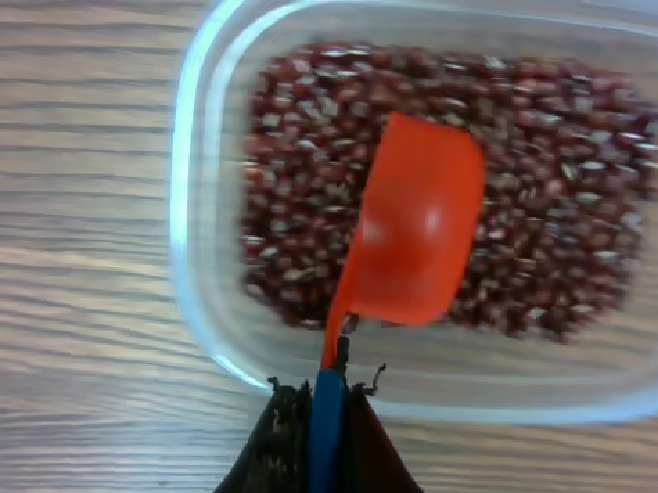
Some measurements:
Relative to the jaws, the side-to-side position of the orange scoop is 2.3 cm to the right.
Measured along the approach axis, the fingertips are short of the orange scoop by 3.8 cm.
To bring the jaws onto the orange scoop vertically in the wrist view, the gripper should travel 3.7 cm up.
